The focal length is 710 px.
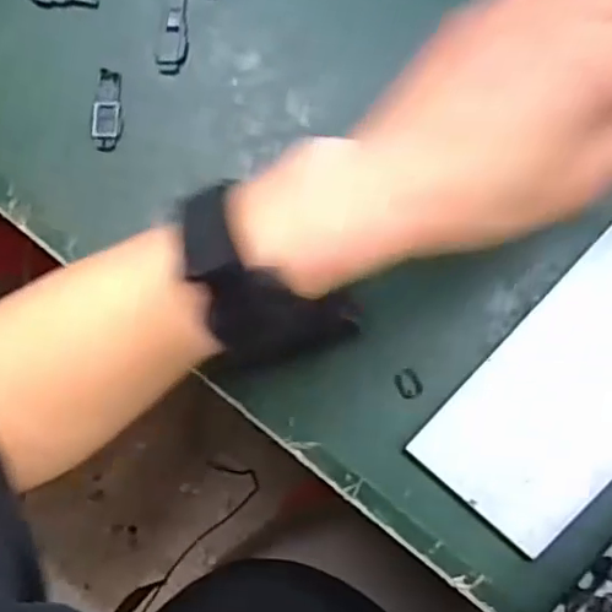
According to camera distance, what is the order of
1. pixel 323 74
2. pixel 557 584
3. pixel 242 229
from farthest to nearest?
pixel 323 74
pixel 557 584
pixel 242 229

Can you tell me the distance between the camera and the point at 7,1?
1.344 ft

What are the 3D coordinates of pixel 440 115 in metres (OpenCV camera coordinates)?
(0.044, -0.061, 0.276)

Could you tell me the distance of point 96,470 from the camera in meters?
1.05

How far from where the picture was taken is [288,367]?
36.3 centimetres

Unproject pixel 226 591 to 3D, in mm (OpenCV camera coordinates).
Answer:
(-59, 213, 496)

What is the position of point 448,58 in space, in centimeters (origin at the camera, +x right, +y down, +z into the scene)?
(4.7, -8.1, 28.4)

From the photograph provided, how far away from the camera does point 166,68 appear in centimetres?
39.9

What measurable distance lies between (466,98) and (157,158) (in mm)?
175

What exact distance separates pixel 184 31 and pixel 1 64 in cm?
10.0

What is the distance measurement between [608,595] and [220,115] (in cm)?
29.5

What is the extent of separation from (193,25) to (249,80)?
1.66 inches

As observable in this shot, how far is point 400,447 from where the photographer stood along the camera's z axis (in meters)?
0.35

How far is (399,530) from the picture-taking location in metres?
0.35

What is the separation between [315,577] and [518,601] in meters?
0.19

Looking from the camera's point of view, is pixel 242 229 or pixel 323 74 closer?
pixel 242 229

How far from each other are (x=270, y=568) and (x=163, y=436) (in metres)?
0.60

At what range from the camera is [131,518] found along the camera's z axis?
103.6 centimetres

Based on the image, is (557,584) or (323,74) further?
(323,74)

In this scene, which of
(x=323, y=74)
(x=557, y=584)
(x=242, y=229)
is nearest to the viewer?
(x=242, y=229)

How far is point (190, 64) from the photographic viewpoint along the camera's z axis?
0.40m

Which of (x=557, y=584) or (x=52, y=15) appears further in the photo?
(x=52, y=15)

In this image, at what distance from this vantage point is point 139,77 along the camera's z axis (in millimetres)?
399
